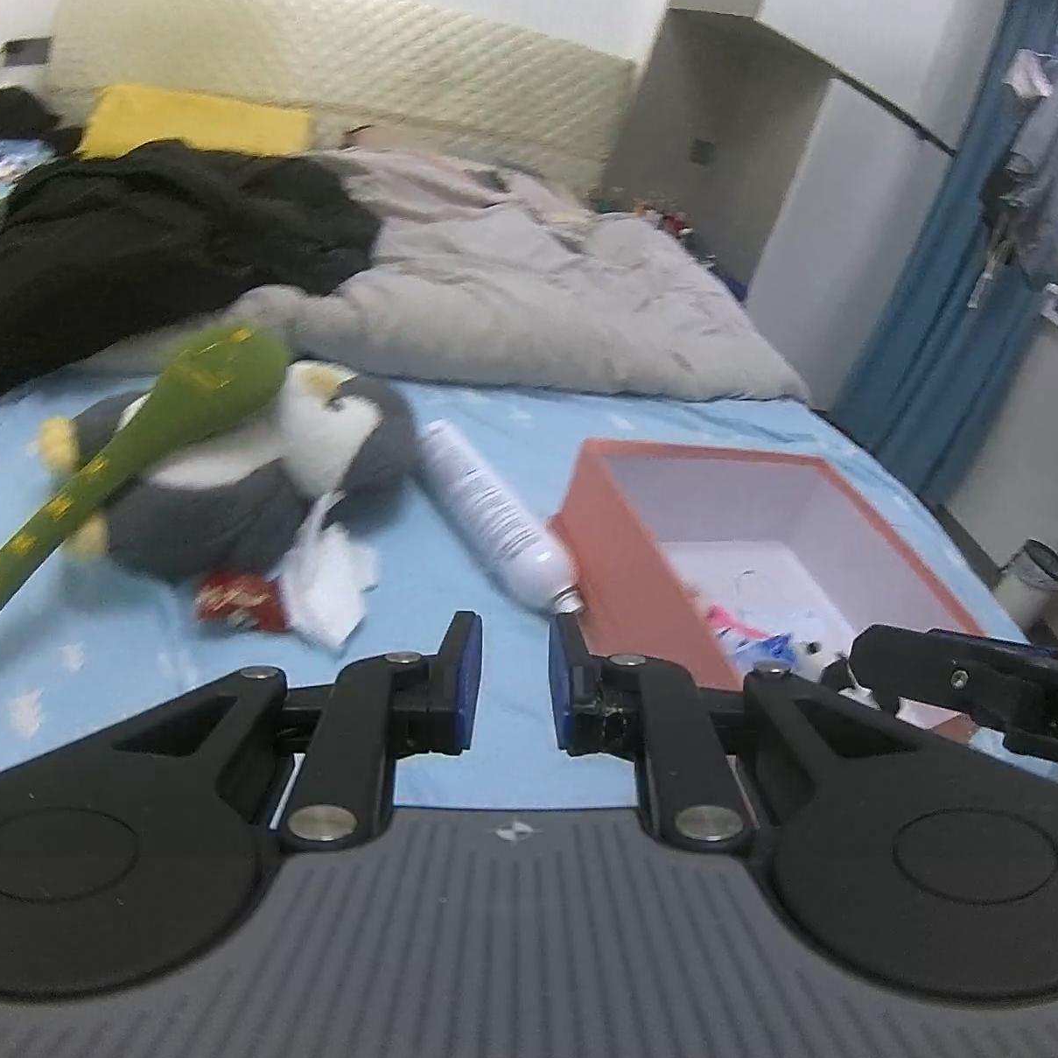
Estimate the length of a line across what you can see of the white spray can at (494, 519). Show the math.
Physical size ≈ 6.3 cm
Endpoints: (465, 544), (520, 498)
Size in the image = √((520 − 465)² + (544 − 498)²) = 72 px
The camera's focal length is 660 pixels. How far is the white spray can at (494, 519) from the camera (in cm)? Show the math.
Depth = focal length × physical size ÷ size in the image = 660 × 6.3 ÷ 72 = 57.8 cm
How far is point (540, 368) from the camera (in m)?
0.809
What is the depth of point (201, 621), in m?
0.417
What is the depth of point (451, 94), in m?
1.712
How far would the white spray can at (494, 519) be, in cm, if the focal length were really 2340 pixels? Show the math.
Depth = focal length × physical size ÷ size in the image = 2340 × 6.3 ÷ 72 = 204.8 cm
